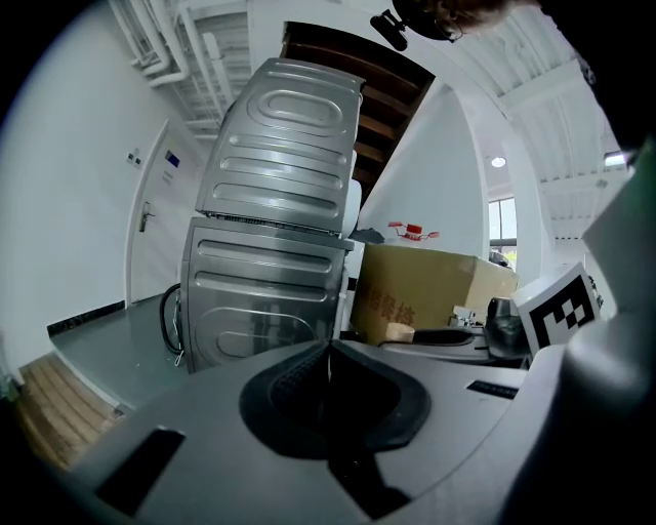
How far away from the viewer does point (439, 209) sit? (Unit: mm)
957
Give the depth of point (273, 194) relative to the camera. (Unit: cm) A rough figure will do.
42
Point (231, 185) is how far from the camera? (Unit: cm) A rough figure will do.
39
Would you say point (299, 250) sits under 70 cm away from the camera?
Yep
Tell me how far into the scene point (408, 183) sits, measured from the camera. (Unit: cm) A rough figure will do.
130
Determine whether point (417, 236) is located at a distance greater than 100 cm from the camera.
Nope
